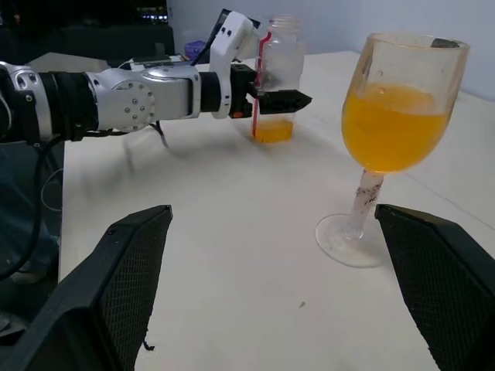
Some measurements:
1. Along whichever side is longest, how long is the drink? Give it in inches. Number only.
2
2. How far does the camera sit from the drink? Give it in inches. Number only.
16
